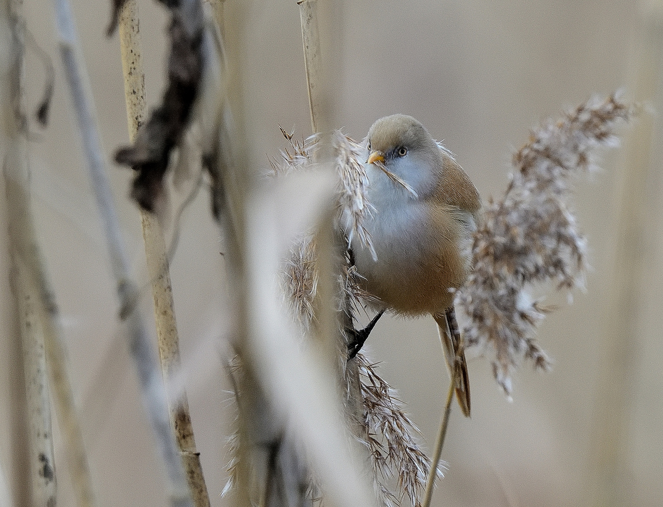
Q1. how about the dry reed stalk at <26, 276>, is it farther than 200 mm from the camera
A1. yes

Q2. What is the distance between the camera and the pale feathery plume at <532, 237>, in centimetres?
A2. roughly 36.7 cm

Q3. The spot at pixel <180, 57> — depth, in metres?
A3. roughly 0.321 m

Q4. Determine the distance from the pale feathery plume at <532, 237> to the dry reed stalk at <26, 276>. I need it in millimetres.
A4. roughly 192 mm

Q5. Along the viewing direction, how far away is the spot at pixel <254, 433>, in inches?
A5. roughly 12.6 in

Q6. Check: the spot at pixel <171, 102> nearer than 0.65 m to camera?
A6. yes

